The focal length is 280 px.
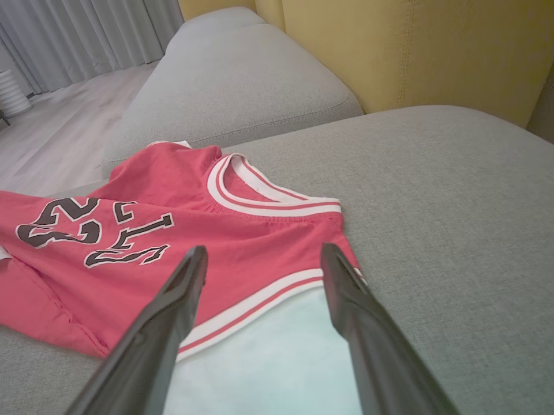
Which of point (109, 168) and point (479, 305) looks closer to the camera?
point (479, 305)

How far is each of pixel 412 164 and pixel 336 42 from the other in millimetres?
545

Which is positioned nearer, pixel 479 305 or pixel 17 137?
pixel 479 305

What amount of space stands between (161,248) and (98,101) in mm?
2673

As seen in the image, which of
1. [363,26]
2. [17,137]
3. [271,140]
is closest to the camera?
[271,140]

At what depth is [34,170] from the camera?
145.9 centimetres

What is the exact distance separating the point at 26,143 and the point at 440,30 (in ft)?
8.023

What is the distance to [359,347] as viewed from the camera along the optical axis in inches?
2.80

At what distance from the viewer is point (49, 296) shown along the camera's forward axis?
0.212m

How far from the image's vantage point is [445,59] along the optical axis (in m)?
0.491

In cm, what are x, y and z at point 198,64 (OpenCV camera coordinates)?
(-23.7, -43.2, 87.7)

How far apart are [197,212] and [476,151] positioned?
292 millimetres

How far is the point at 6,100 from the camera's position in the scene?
8.164 ft

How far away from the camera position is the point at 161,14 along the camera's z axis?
3.031 metres

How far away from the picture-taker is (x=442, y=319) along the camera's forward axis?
6.91 inches

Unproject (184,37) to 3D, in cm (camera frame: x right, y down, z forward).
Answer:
(-49.3, -90.4, 154.0)

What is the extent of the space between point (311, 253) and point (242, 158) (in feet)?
0.575

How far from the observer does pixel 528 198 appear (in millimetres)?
247

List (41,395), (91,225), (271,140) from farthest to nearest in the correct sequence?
(271,140) > (91,225) > (41,395)

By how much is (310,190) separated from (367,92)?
0.409 meters

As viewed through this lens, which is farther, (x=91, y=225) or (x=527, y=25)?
(x=527, y=25)

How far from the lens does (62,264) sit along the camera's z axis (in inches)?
9.20

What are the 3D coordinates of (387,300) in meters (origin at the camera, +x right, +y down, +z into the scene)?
(0.073, 0.062, 0.189)
